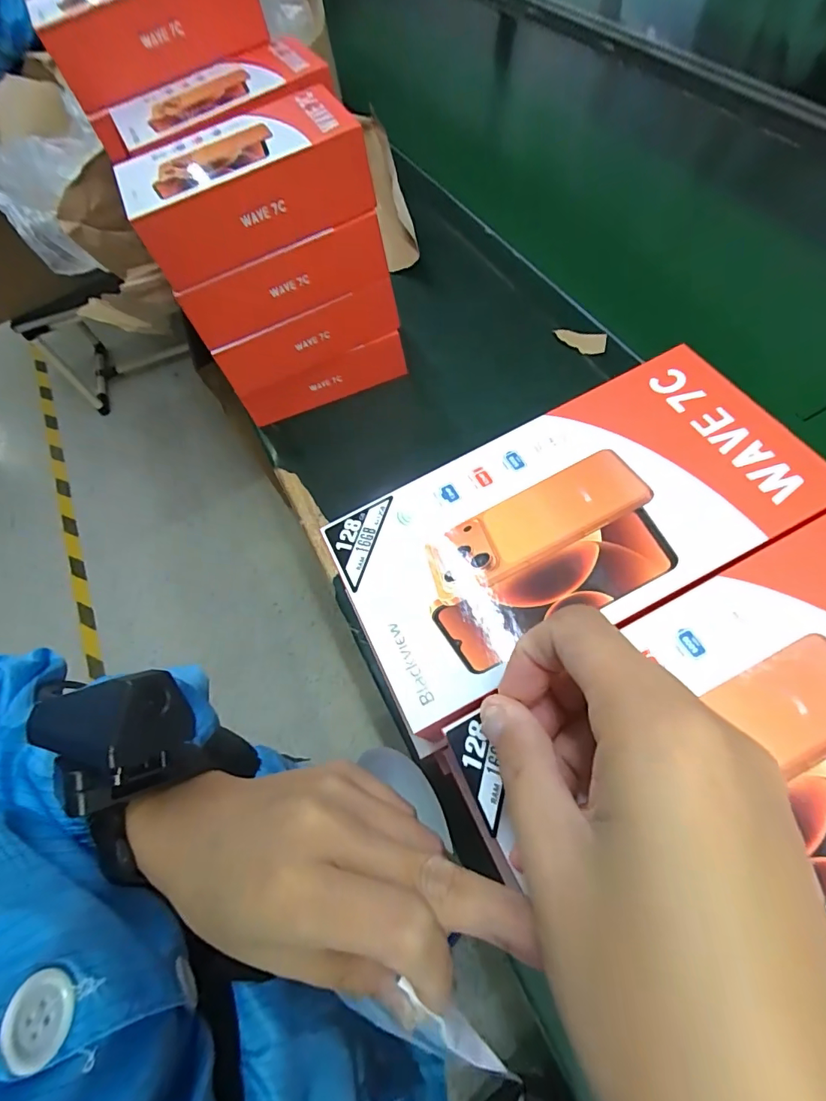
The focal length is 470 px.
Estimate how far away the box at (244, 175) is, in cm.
38.0
